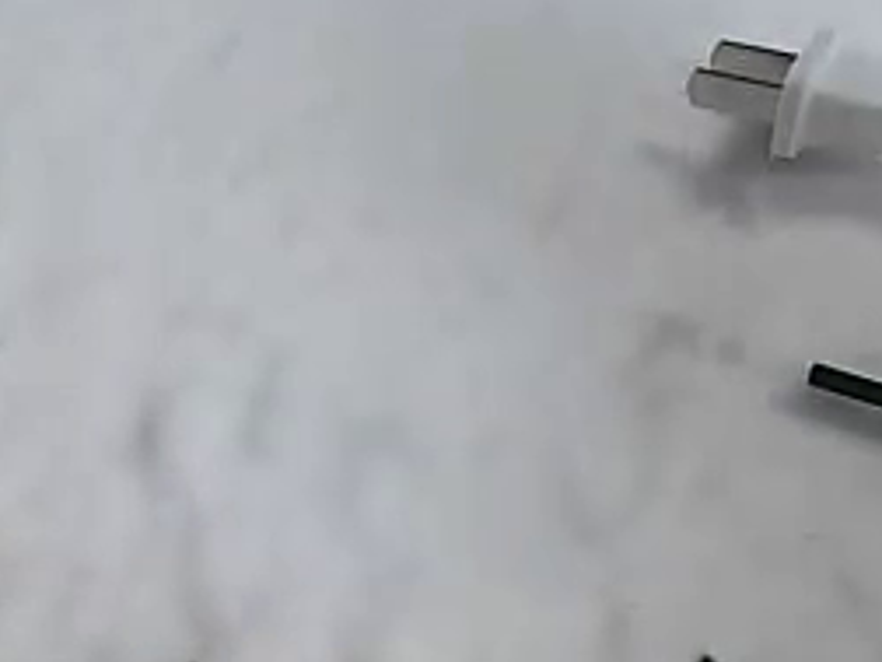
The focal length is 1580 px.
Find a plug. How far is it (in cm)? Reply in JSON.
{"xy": [838, 99], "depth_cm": 23.7}
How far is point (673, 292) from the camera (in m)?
0.240
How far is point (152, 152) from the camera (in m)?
0.264
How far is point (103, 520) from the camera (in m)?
0.228
